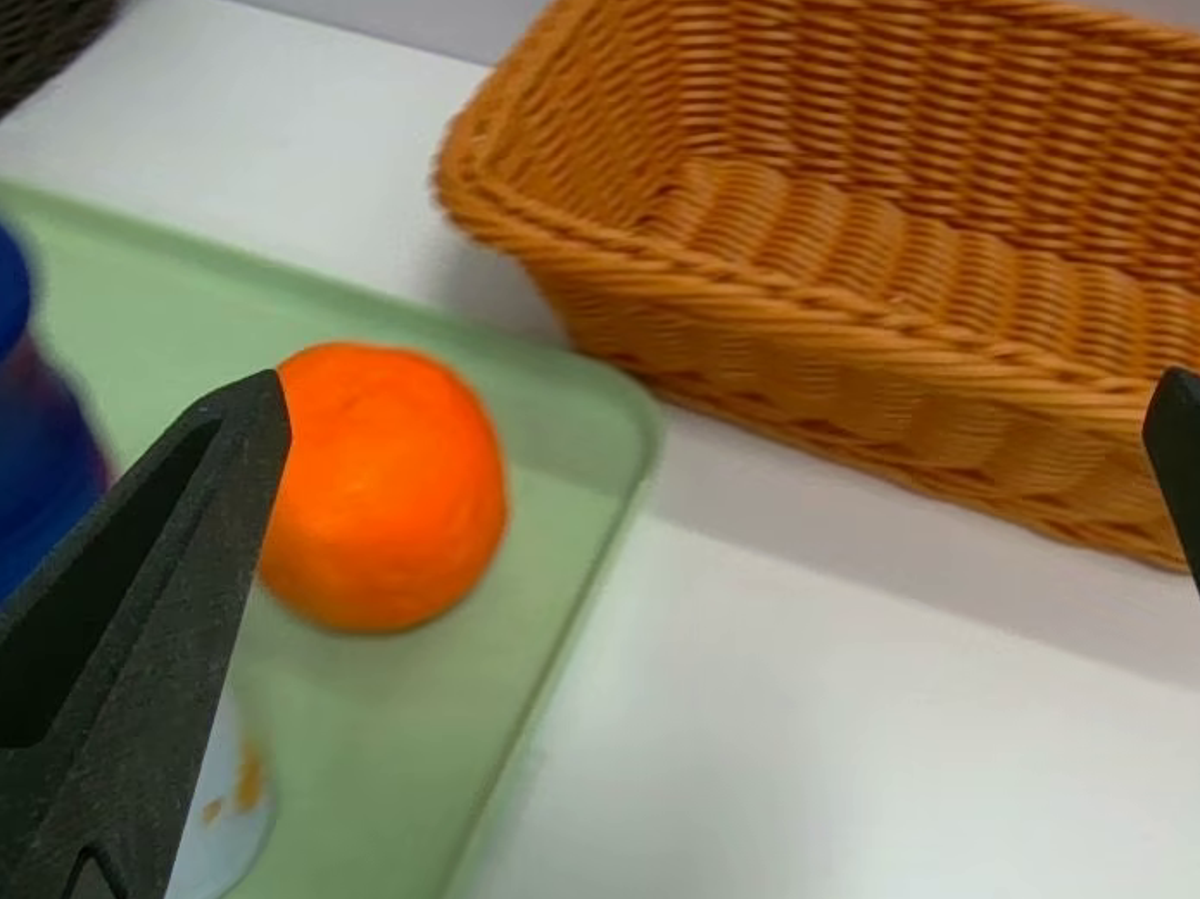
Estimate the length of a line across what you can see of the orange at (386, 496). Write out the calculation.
Physical span ≈ 7.3 cm
Edges: (374, 632), (401, 348)
Span in the image = √((401 − 374)² + (632 − 348)²) = 285 px
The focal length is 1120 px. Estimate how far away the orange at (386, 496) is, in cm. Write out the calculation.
Distance = focal length × physical span / span in the image = 1120 × 7.3 / 285 = 28.7 cm
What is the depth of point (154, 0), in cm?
52.7
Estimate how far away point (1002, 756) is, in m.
0.300
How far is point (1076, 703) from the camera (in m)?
0.311
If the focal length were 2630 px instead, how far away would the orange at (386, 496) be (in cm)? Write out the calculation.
Distance = focal length × physical span / span in the image = 2630 × 7.3 / 285 = 67.4 cm
